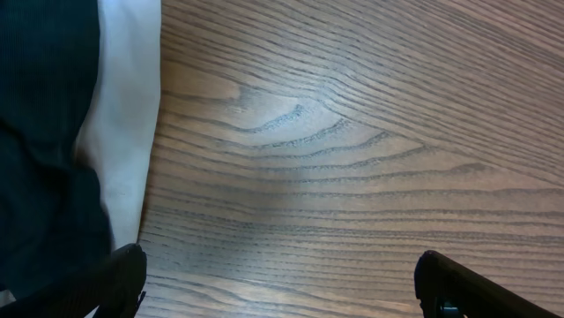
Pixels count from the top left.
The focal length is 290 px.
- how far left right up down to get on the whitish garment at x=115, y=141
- 8.2 cm left; 1.8 cm up.
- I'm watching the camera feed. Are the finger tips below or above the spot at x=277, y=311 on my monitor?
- Above.
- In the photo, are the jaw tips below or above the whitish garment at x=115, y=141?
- Below.
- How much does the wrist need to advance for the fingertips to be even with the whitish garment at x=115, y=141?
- About 5.9 cm.
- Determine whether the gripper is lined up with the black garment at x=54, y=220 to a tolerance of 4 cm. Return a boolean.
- False
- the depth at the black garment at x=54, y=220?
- About 13.3 cm.
